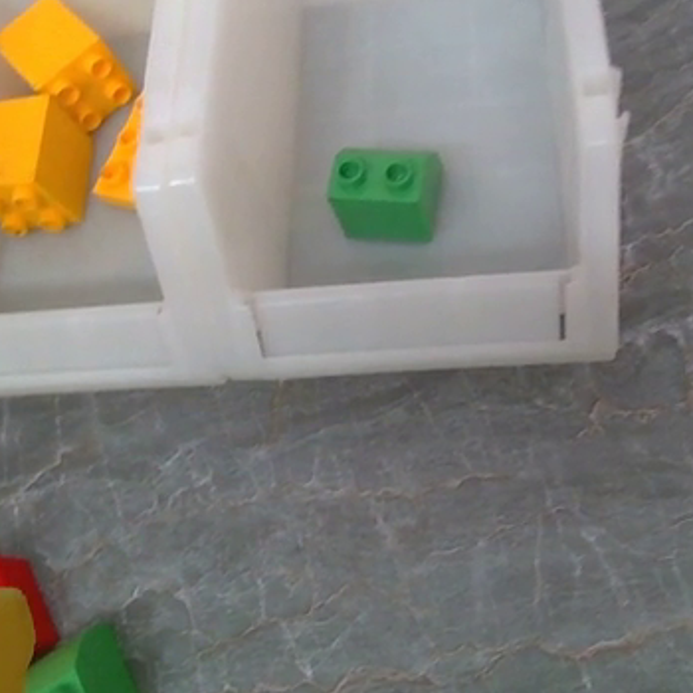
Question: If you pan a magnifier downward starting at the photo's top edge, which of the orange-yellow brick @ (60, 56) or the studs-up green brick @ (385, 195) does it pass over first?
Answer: The orange-yellow brick.

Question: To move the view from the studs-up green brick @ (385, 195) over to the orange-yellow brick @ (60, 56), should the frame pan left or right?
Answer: Left.

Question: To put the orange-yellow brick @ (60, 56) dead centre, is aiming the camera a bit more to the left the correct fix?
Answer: Yes.

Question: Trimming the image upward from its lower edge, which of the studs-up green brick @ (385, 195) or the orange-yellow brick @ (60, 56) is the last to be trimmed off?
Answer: The orange-yellow brick.

